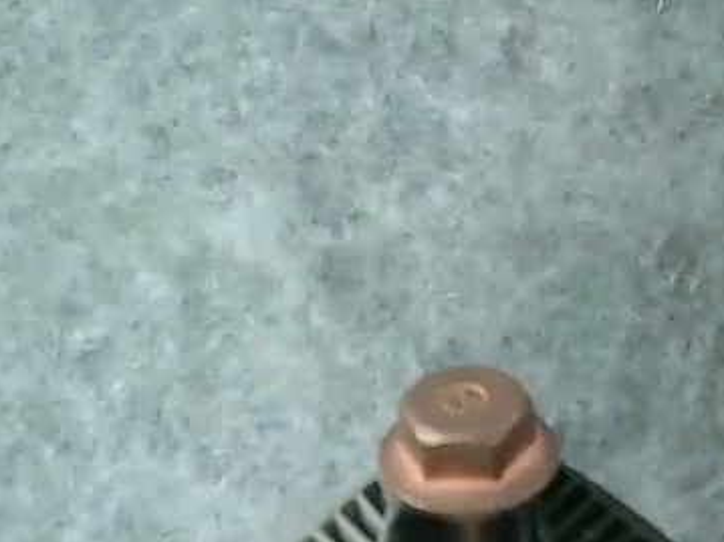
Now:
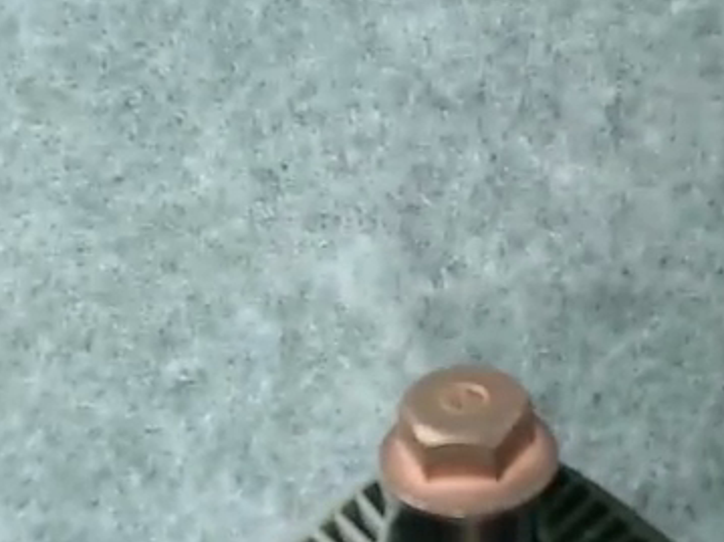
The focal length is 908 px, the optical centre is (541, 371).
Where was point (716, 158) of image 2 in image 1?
[616, 86]
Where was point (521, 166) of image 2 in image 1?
[417, 107]
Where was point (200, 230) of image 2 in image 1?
[94, 194]
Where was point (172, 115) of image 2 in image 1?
[56, 76]
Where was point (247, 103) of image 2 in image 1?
[132, 59]
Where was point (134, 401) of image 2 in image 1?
[41, 374]
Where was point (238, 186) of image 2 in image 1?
[130, 146]
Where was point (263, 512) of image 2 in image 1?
[178, 476]
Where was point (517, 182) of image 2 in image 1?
[414, 124]
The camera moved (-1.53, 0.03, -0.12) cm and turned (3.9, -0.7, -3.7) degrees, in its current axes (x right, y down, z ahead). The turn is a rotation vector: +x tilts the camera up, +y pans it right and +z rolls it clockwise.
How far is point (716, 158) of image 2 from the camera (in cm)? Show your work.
Match in image 1: (616, 86)
Lens distortion: small
Without the rotation = (616, 86) rotated by (-3.9, 0.7, 3.7) degrees = (642, 158)
Parallax in x = 642 - 716 = -74 px
Pixels from centre = 642 - 541 = 101 px
Depth = (focal length × move right - pixels from centre × move ahead) / parallax = (908 × (-1.53) - 101 × (-0.12)) / (-74) = (-1389.24 - (-12.12)) / (-74) = -1377.12 / (-74) = 18.6 cm
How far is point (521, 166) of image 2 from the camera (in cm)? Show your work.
Match in image 1: (417, 107)
Lens distortion: small
Without the rotation = (417, 107) rotated by (-3.9, 0.7, 3.7) degrees = (445, 166)
Parallax in x = 445 - 521 = -76 px
Pixels from centre = 445 - 541 = -96 px
Depth = (focal length × move right - pixels from centre × move ahead) / parallax = (908 × (-1.53) - (-96) × (-0.12)) / (-76) = (-1389.24 - 11.52) / (-76) = -1400.76 / (-76) = 18.4 cm
